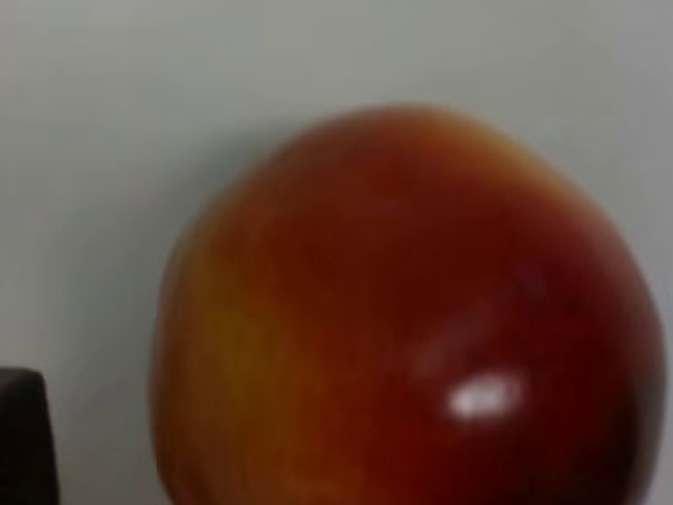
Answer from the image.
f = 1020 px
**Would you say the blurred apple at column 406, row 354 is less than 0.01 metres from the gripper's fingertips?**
no

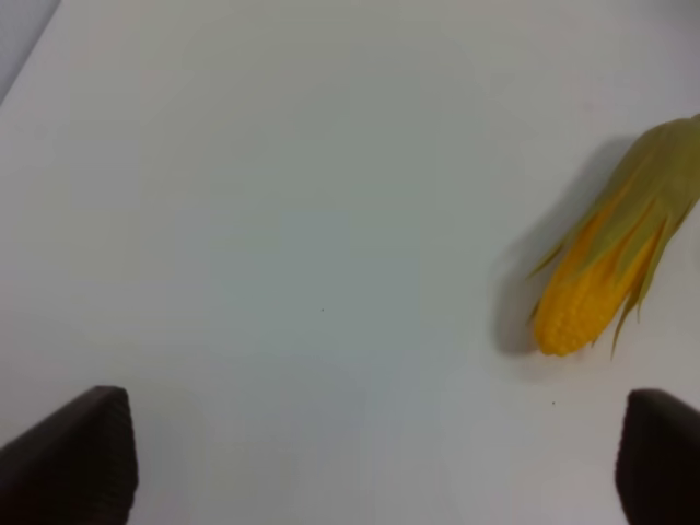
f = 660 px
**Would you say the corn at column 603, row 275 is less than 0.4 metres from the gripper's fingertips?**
yes

